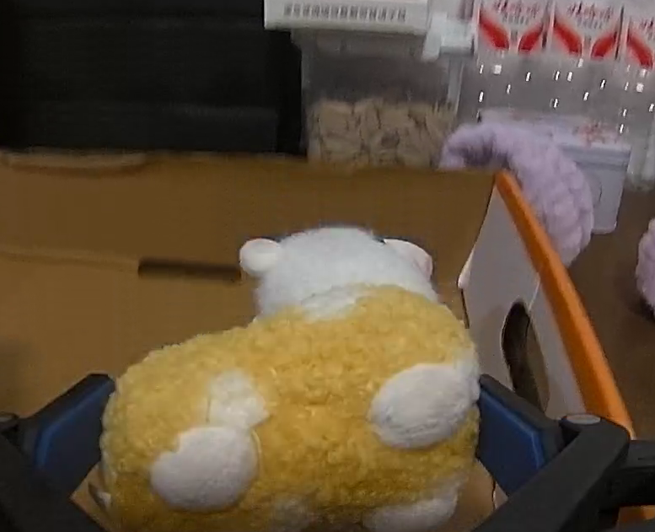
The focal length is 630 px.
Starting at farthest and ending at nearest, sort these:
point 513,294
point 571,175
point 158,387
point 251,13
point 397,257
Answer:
point 251,13 → point 571,175 → point 513,294 → point 397,257 → point 158,387

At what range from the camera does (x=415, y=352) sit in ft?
0.397

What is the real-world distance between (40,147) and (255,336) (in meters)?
0.401

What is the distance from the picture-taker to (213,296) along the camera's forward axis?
31.9 centimetres

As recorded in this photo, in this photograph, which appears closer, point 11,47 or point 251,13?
point 251,13

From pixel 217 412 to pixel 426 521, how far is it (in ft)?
0.164

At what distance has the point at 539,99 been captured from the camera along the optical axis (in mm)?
452

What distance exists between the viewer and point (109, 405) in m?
0.118

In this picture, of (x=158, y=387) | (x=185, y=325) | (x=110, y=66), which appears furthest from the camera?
(x=110, y=66)

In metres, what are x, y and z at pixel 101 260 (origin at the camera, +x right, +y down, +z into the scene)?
(-0.126, -0.002, 0.336)

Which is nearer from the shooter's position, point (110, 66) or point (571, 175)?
point (571, 175)

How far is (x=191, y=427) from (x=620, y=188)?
377mm

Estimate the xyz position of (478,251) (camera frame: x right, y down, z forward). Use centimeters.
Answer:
(7.6, -0.7, 31.0)

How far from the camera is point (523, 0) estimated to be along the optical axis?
1.377ft

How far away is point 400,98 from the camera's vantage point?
1.284ft

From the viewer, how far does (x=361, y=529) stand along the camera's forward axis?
0.123 m

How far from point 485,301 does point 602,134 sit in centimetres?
20.0

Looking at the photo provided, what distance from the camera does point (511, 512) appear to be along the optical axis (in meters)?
0.069

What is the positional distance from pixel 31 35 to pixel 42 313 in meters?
0.241

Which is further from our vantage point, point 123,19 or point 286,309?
point 123,19

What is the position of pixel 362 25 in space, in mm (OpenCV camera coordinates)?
(21, -137, 340)

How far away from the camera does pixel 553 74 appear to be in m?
0.441
